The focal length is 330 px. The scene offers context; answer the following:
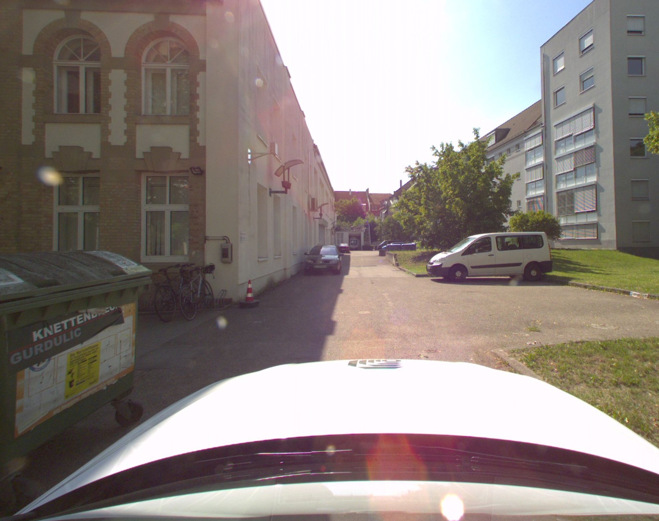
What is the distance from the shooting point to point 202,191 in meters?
8.45

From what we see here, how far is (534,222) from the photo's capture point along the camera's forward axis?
23885 millimetres

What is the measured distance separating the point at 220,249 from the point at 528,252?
11.0m

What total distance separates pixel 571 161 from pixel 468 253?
2180 cm

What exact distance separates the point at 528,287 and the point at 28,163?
14025 millimetres

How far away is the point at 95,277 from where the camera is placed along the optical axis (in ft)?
8.46

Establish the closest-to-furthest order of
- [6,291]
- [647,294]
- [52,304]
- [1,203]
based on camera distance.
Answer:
1. [6,291]
2. [52,304]
3. [647,294]
4. [1,203]

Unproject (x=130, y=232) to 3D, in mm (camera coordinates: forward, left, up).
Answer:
(8622, 4774, 718)

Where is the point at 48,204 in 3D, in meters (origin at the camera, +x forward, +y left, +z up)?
(8.83, 6.79, 1.40)

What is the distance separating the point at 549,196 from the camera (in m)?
28.1

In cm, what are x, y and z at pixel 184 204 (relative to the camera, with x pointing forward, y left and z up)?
(876, 362, 143)

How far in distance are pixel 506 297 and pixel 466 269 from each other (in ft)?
13.9

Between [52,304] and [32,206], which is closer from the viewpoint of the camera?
[52,304]

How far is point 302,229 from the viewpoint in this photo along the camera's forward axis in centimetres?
1809

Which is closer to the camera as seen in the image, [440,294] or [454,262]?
[440,294]

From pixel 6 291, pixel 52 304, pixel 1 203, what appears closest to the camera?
pixel 6 291

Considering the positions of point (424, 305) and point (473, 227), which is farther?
point (473, 227)

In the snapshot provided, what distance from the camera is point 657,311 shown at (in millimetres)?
5782

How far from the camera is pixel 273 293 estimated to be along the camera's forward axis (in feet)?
32.7

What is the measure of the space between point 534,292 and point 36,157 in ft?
43.8

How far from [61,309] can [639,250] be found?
101 feet

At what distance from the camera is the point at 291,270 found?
14.9 metres

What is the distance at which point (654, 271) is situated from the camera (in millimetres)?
13051
